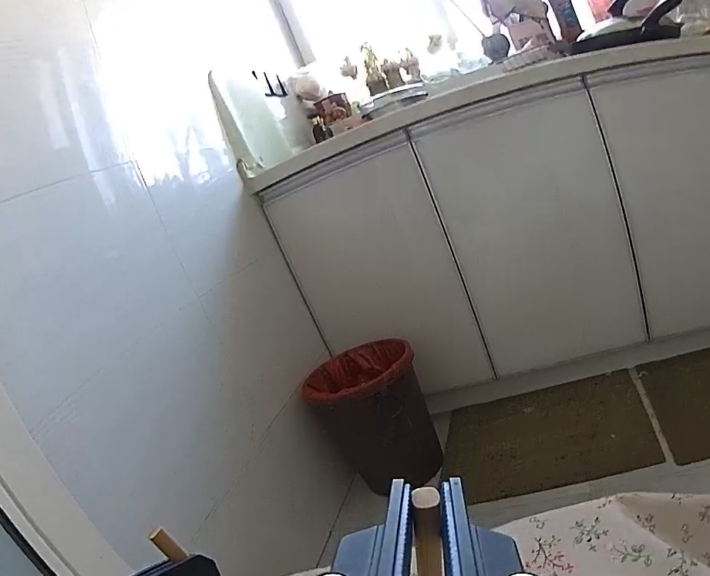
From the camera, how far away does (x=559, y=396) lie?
3.581 feet

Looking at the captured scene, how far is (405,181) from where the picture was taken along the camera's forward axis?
3.429 feet

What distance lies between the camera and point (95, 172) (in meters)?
0.72

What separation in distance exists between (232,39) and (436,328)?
1.03m

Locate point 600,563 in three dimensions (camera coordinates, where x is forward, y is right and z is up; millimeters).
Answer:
(357, 235, -261)

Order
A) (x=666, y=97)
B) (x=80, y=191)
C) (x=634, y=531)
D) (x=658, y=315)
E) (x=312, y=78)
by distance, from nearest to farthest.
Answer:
1. (x=634, y=531)
2. (x=80, y=191)
3. (x=666, y=97)
4. (x=658, y=315)
5. (x=312, y=78)

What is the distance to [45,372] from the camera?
540 millimetres

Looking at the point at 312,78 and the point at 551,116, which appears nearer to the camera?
the point at 551,116

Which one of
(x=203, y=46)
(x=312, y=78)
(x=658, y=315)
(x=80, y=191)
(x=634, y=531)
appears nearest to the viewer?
(x=634, y=531)

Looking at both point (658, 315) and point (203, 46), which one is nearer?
point (658, 315)

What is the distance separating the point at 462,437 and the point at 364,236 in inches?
21.51

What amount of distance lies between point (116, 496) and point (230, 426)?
29.8 cm

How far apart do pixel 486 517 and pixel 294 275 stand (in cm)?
73.5

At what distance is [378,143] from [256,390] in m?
0.59

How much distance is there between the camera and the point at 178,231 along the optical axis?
879 mm

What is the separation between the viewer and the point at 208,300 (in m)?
0.90

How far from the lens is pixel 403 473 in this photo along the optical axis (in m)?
1.00

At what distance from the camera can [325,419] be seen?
1.00m

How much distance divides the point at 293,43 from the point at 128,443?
5.067ft

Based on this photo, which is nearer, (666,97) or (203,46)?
(666,97)

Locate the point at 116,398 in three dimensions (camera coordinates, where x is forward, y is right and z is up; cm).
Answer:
(63.9, -36.3, -14.7)

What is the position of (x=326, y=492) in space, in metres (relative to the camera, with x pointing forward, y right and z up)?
(1.030, -0.076, -0.468)

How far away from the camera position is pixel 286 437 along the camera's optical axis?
976 mm
